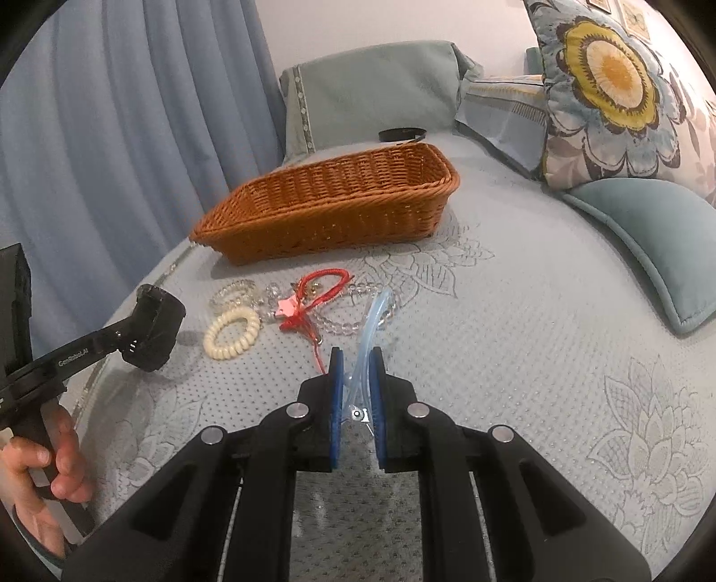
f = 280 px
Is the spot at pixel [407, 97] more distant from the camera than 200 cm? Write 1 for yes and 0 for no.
0
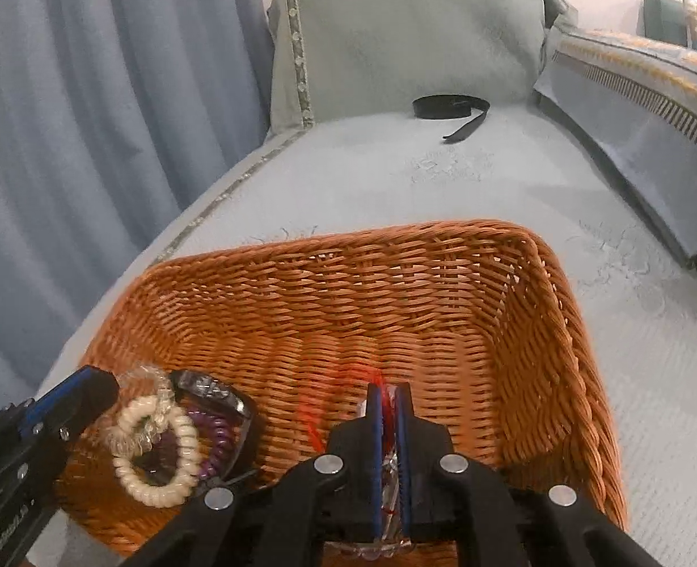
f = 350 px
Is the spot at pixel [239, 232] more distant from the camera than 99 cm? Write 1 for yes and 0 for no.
0
